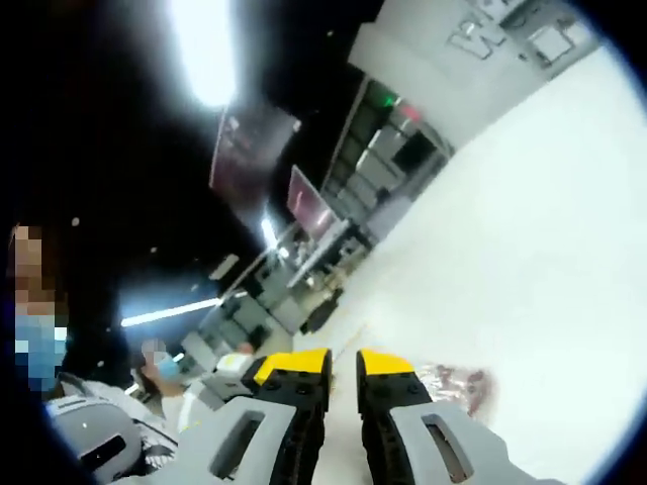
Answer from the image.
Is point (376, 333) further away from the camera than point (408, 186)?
no
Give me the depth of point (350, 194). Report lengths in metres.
4.92 m
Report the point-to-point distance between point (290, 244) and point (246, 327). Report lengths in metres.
2.21 m
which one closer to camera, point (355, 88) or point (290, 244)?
point (355, 88)
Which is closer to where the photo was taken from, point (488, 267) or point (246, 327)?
point (488, 267)
